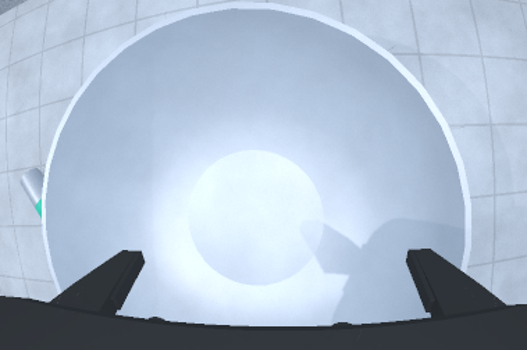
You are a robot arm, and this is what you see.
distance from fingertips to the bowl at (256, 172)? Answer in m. 0.083m
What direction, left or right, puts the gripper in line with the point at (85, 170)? left
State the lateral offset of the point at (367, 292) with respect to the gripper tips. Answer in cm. 4.6cm right
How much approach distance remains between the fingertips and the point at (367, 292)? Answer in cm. 3.9cm
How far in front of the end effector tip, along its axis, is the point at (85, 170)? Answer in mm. 49mm
